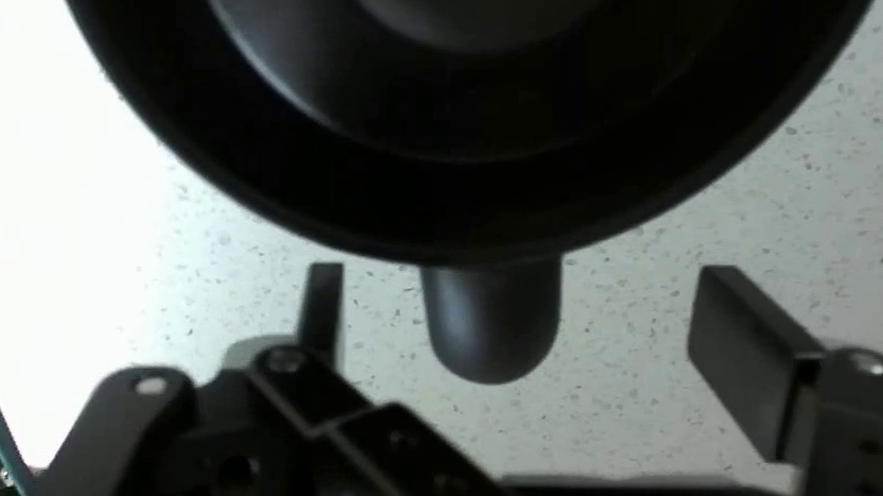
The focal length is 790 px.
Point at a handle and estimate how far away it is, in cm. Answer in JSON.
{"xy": [490, 301], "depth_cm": 15.6}
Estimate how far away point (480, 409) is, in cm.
37.3
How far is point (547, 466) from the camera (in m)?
0.388
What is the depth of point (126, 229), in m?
0.331
